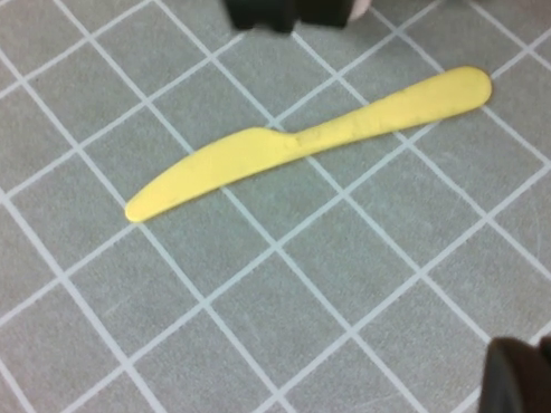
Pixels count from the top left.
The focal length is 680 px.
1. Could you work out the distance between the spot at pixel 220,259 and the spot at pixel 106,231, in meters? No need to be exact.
0.05 m
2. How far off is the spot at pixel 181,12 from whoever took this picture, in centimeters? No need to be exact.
35 cm
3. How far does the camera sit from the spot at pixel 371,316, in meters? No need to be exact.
0.28 m
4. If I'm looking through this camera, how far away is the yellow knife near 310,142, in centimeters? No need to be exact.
31 cm
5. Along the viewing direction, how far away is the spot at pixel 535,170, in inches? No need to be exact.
12 in
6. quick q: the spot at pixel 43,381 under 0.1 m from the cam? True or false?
False
